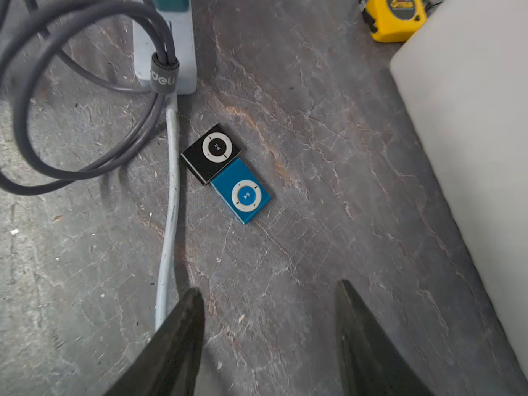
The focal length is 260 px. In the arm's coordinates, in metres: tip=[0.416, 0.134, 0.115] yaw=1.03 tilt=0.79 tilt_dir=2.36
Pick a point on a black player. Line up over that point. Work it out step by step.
Black player: pixel (214, 151)
Where the gripper would land: (232, 277)
Error right in the image ≈ -0.020 m
Error up in the image ≈ 0.085 m
Image right, in the arm's axes = (cos(yaw), sin(yaw)) = (cos(1.03), sin(1.03)) = (0.515, 0.857)
Image up, in the arm's axes = (-sin(yaw), cos(yaw)) = (-0.857, 0.515)
Move = error right · image right + error up · image up = -0.020 · (0.515, 0.857) + 0.085 · (-0.857, 0.515) = (-0.083, 0.027) m
Goal = tip + move = (0.416, 0.134) + (-0.083, 0.027) = (0.333, 0.161) m
Length of the move = √((-0.083)² + 0.027²) = 0.087 m
Lined up before the move (within 0.02 m)? 0.087 ≥ 0.02, so no
